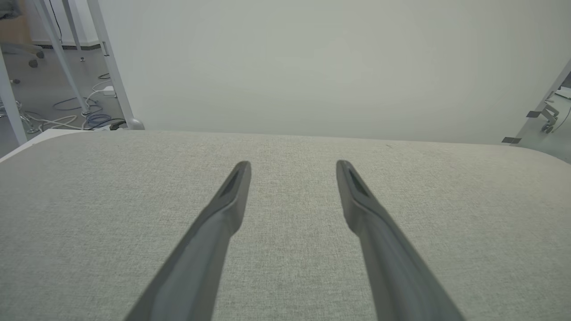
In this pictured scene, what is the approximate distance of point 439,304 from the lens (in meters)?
0.048

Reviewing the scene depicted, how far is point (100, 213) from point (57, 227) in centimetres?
3.8

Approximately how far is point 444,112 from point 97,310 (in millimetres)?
780

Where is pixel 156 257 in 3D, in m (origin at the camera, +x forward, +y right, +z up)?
(0.189, -0.114, -0.093)

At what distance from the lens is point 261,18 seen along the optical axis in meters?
0.480

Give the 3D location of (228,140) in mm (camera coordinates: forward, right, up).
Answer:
(365, -93, 20)

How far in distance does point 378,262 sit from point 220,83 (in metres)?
0.588

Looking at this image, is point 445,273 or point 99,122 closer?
point 445,273

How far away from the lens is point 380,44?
50.4cm

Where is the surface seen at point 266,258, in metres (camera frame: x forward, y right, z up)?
(0.196, -0.016, -0.096)

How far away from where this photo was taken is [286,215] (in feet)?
0.775

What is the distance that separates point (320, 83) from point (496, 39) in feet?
1.391

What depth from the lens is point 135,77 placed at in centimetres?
57.1

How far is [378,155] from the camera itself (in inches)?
14.24

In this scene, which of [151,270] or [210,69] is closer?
[151,270]

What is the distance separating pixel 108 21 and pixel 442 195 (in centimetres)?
75.3

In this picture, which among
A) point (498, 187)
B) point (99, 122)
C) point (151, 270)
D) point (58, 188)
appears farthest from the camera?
point (99, 122)

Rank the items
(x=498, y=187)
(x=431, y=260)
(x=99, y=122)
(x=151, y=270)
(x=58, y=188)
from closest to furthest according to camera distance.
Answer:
(x=151, y=270) → (x=431, y=260) → (x=58, y=188) → (x=498, y=187) → (x=99, y=122)

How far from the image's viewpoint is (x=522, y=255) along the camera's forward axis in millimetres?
215

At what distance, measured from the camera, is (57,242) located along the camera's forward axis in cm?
19.2

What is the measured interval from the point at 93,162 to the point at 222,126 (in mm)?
378

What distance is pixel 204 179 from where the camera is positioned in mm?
274

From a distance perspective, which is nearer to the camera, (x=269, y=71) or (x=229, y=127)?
(x=269, y=71)
